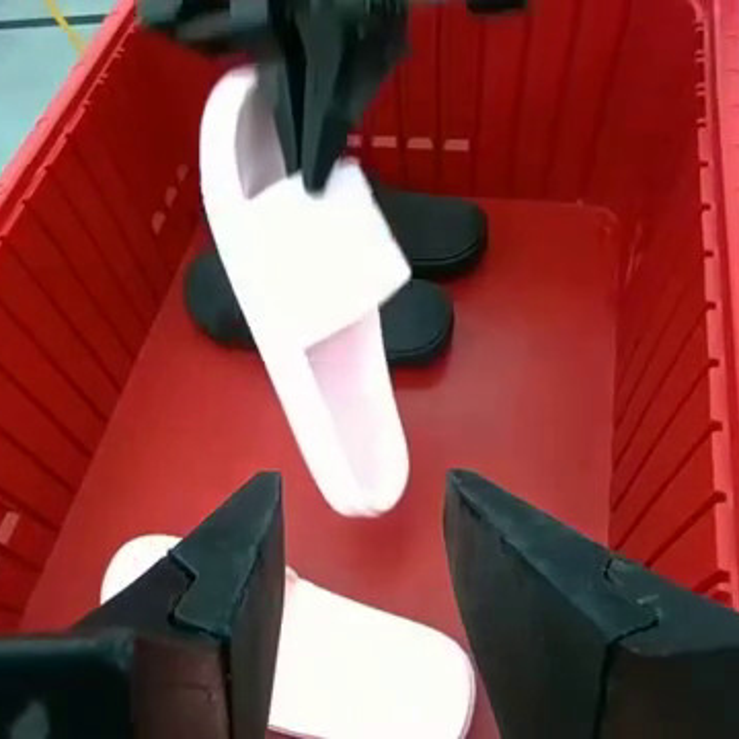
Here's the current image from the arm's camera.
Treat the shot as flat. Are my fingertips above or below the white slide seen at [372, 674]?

Above

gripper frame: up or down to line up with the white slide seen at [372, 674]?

Down

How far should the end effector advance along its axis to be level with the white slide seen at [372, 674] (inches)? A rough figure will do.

9 in

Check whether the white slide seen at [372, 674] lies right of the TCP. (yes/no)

Yes

